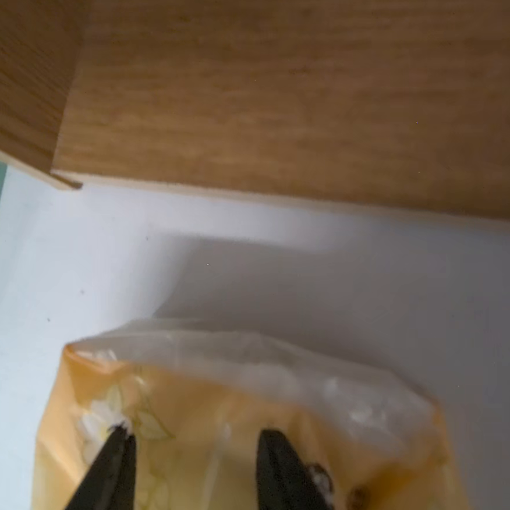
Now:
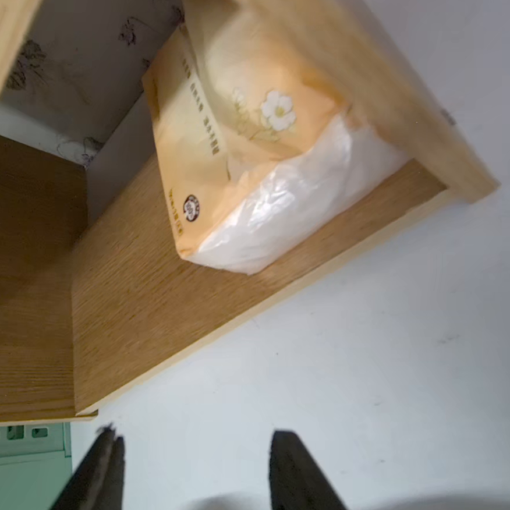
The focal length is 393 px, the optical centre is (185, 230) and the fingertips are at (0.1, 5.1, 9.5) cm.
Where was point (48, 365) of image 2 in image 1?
[33, 47]
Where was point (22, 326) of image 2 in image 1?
out of view
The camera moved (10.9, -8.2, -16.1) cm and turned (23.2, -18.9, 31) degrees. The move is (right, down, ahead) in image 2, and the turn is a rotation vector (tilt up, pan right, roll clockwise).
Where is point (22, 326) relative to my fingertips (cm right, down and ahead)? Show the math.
In image 1: out of view, so can't triangulate
Depth ≈ 31.6 cm
Right of the camera ≈ -13.1 cm
Down from the camera ≈ 7.2 cm
From the fingertips = (right, down, depth) - fingertips = (-13.1, 7.2, 31.6) - (0.1, 5.1, 9.5) = (-13.2, 2.1, 22.1) cm
Is that point where the fingertips would close? no
